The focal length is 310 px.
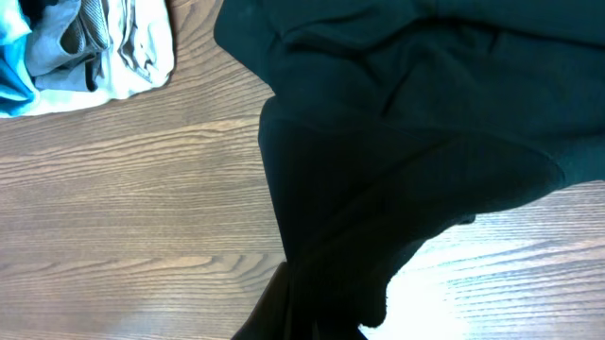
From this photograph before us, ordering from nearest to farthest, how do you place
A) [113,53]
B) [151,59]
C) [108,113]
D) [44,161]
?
1. [113,53]
2. [151,59]
3. [108,113]
4. [44,161]

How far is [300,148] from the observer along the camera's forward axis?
0.937 ft

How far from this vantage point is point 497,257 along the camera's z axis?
302mm

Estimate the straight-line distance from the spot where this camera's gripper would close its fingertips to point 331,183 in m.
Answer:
0.187

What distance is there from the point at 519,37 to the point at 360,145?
6.01 inches

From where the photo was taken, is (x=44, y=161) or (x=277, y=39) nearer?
(x=277, y=39)

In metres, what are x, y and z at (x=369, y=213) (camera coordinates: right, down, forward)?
(0.057, 0.038, 0.268)

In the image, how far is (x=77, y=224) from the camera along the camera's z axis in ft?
1.397

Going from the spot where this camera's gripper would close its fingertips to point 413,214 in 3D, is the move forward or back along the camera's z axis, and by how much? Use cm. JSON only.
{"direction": "forward", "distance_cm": 17.1}

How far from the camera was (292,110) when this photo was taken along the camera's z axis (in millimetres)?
289

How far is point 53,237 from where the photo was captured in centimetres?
44.3

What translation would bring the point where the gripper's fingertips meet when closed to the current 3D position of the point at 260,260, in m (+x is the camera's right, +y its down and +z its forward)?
(-0.051, 0.074, 0.273)

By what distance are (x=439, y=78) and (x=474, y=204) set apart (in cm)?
11.3

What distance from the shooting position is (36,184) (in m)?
0.426

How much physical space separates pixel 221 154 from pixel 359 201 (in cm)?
16.8

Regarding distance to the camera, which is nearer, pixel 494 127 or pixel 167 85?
pixel 494 127

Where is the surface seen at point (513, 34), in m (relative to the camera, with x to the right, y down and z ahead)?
(0.169, -0.110, 0.245)

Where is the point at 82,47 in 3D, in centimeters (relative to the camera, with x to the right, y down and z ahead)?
(-19.5, -10.9, 26.8)

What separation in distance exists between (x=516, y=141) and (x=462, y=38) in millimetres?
97

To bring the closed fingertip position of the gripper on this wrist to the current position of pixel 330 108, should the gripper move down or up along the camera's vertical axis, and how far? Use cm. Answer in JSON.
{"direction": "up", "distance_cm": 9.1}

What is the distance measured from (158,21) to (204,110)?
9.6 centimetres

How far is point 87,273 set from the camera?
0.443 meters

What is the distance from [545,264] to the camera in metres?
0.293

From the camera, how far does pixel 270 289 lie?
75 mm

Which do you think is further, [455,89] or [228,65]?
[228,65]

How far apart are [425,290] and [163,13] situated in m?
0.392

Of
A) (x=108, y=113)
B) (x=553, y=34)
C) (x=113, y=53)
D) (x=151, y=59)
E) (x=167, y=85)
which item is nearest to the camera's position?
(x=553, y=34)
